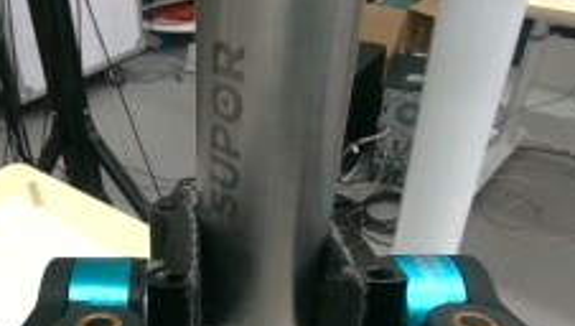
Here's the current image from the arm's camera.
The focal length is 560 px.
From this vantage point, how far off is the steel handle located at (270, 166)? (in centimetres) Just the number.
8.0
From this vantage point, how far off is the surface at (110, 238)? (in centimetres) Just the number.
62.4
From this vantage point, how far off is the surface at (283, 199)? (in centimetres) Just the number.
8.2
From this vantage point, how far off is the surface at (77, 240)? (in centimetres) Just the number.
60.9
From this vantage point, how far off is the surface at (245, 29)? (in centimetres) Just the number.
7.3
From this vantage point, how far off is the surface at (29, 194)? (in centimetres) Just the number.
70.7
